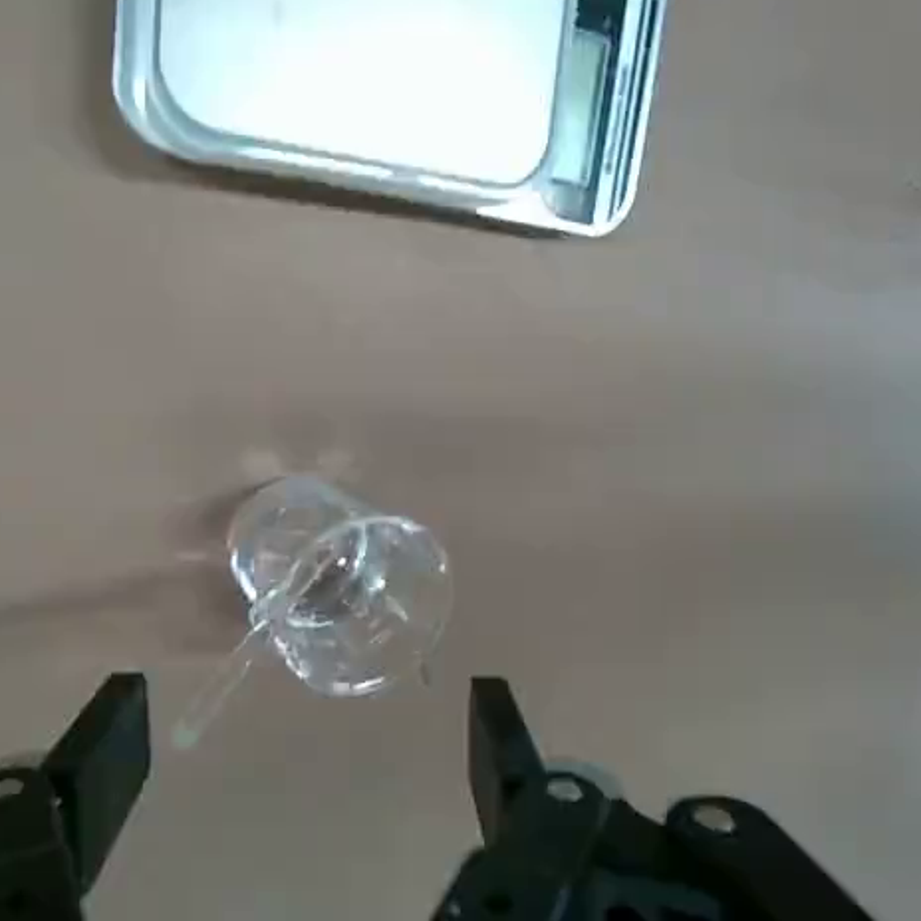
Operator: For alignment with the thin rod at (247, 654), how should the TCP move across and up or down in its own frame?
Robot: It's 3.5 cm to the left and 4.5 cm down.
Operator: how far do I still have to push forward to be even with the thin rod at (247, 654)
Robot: The thin rod at (247, 654) is 13.9 cm ahead.
